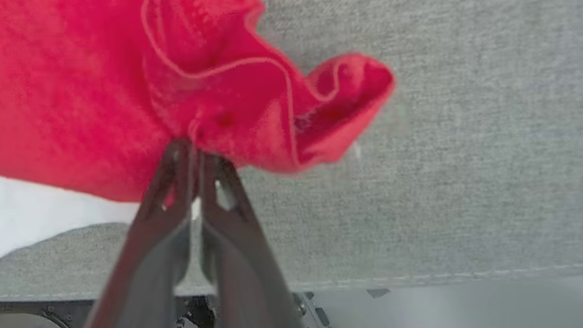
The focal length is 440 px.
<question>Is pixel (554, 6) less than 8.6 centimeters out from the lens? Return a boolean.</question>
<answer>False</answer>
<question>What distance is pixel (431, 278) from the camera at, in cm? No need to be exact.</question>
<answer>Around 16 centimeters</answer>
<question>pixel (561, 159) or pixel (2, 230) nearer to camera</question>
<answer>Pixel (2, 230)</answer>
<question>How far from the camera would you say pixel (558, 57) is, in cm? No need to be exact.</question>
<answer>Around 13 centimeters</answer>
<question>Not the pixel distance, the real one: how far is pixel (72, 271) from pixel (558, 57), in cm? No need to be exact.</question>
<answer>Around 16 centimeters</answer>
